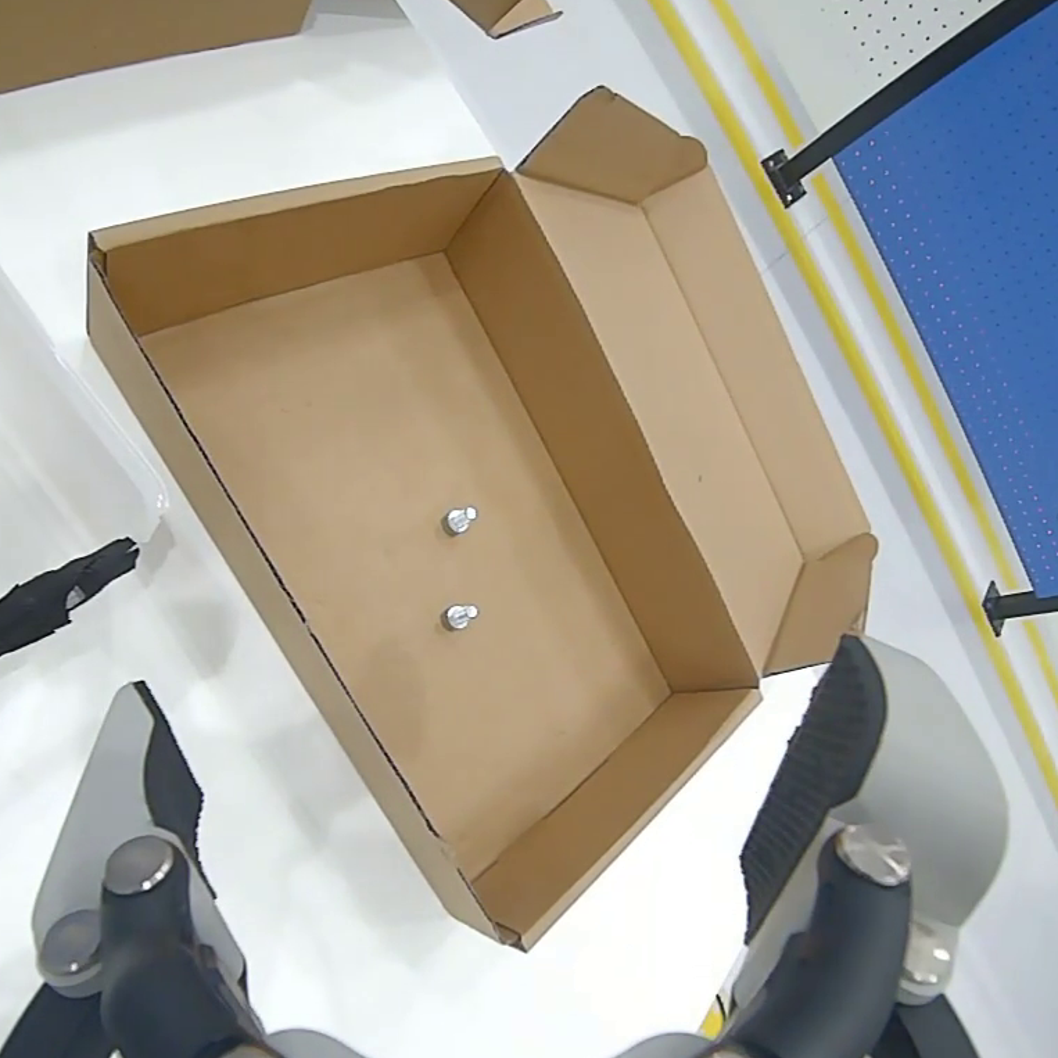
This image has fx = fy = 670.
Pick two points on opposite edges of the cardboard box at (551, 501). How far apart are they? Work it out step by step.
Real span ≈ 33.3 cm
Endpoints: (358, 181), (706, 756)
Span in pixels = √((706 - 358)² + (756 - 181)²) = 672 px
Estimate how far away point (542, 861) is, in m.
0.329
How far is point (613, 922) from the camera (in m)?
0.398
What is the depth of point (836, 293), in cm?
180.4
